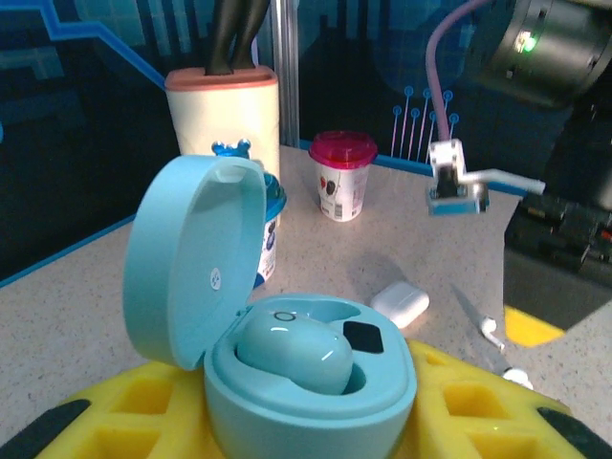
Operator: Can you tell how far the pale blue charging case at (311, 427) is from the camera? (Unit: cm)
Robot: 5.1 cm
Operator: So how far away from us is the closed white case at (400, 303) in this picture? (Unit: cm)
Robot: 37.4 cm
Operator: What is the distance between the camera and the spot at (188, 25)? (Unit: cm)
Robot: 59.7 cm
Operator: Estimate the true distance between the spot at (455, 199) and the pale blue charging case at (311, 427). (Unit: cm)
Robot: 23.8 cm
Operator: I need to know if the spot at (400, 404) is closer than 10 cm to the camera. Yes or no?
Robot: Yes
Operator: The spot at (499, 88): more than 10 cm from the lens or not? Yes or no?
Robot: Yes
